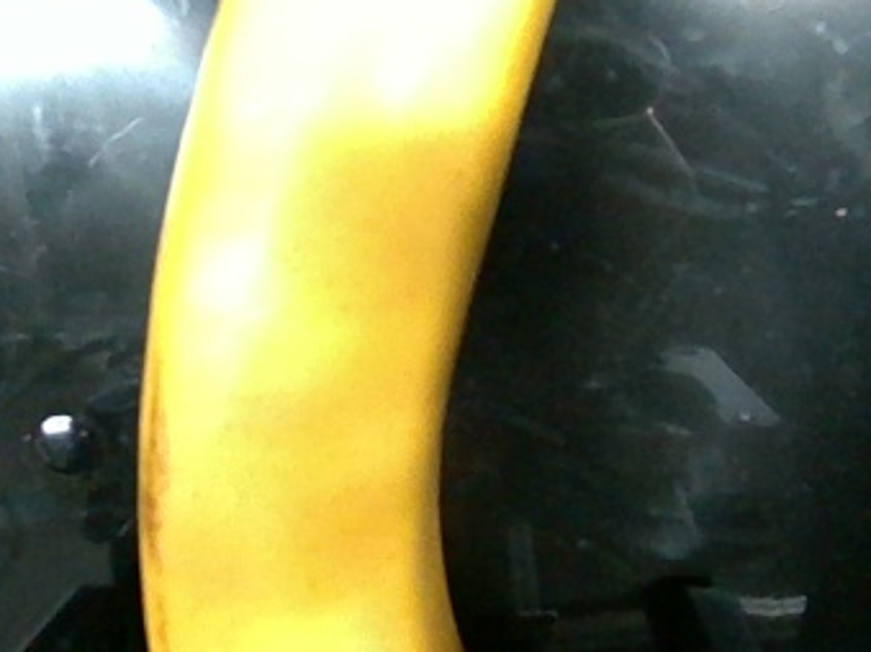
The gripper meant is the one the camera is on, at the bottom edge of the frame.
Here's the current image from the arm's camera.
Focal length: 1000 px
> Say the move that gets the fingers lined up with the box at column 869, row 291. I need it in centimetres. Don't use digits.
Seven centimetres right / six centimetres up
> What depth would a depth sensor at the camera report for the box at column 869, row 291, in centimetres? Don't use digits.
Fourteen centimetres
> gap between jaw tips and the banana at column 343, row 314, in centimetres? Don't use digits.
Nine centimetres
